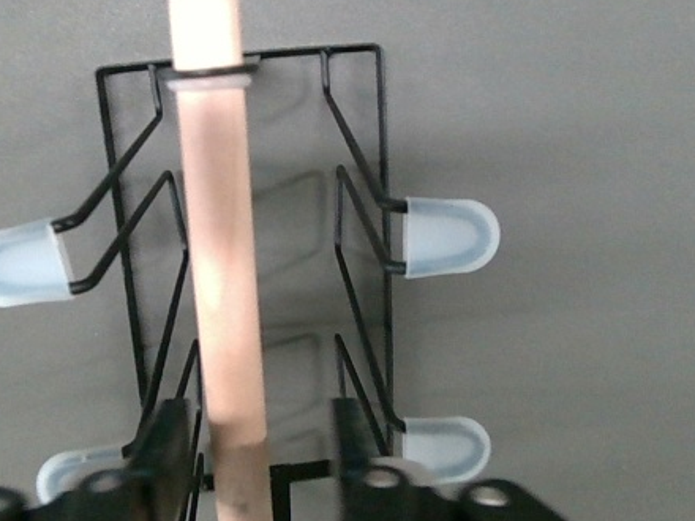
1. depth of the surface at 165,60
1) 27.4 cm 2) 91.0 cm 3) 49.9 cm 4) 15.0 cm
1) 27.4 cm
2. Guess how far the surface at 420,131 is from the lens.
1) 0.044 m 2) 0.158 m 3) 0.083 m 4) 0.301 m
4) 0.301 m
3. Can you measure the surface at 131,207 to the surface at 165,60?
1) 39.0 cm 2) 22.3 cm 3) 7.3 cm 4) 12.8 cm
3) 7.3 cm
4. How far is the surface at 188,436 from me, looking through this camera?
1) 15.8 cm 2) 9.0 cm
1) 15.8 cm
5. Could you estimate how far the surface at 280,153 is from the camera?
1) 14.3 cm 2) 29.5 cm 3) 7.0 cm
2) 29.5 cm
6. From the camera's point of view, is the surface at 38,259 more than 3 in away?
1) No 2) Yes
2) Yes
